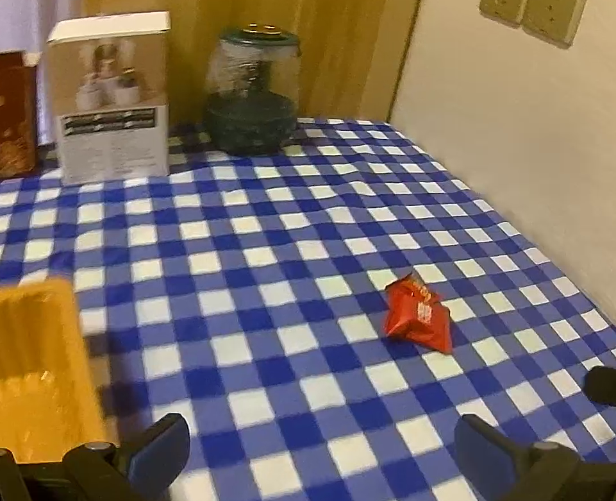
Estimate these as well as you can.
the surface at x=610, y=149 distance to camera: 44.9cm
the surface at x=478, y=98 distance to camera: 63.1cm
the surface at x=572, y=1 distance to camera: 44.8cm
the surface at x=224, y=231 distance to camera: 48.9cm
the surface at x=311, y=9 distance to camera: 65.3cm
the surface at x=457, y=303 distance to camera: 45.0cm
